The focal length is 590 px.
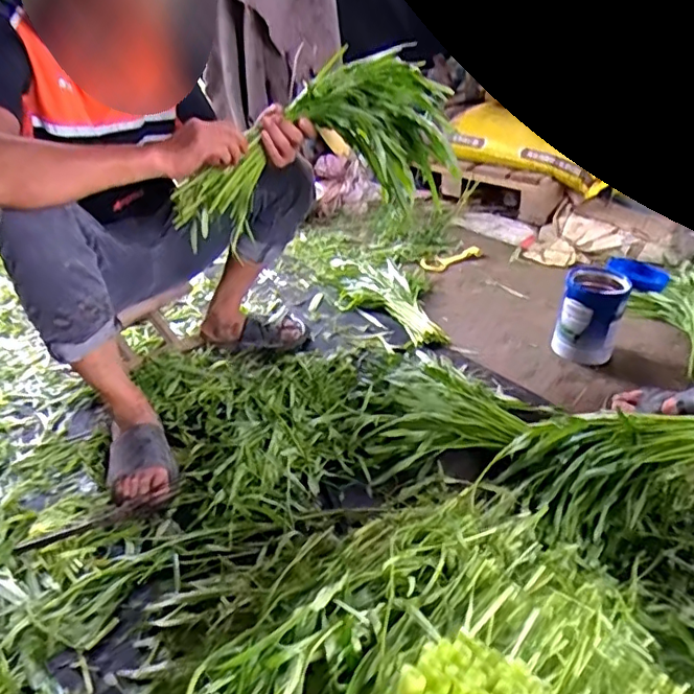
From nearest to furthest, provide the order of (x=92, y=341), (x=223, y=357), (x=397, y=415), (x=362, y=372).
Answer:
(x=92, y=341) → (x=397, y=415) → (x=362, y=372) → (x=223, y=357)

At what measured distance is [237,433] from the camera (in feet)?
3.782

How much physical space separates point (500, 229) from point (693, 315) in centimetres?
77.9

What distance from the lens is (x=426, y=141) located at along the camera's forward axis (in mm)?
1014

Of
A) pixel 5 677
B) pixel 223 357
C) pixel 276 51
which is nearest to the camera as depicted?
pixel 5 677

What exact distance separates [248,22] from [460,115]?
35.88 inches

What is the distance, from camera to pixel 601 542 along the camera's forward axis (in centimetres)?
93.1

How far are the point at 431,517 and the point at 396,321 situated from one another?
0.743 metres

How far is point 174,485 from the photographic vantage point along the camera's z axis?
41.32 inches

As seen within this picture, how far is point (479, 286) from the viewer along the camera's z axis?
1722 millimetres

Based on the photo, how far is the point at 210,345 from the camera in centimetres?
148.1

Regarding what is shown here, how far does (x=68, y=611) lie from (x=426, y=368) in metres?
0.744

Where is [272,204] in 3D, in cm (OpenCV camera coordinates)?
(-15.7, -30.1, 123.5)

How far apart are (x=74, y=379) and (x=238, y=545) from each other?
2.168 feet

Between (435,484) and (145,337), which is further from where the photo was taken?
(145,337)

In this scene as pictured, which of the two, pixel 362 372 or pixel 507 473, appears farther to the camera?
pixel 362 372

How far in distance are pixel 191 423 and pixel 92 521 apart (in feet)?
0.935

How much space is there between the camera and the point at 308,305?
5.187ft

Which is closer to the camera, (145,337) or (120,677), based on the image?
(120,677)

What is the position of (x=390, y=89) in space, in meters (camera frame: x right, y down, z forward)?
(0.075, -0.443, 1.008)

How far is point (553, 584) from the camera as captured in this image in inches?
30.18

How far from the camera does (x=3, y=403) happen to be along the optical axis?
4.251ft

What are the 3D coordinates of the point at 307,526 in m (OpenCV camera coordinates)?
(-0.066, 0.303, 0.989)
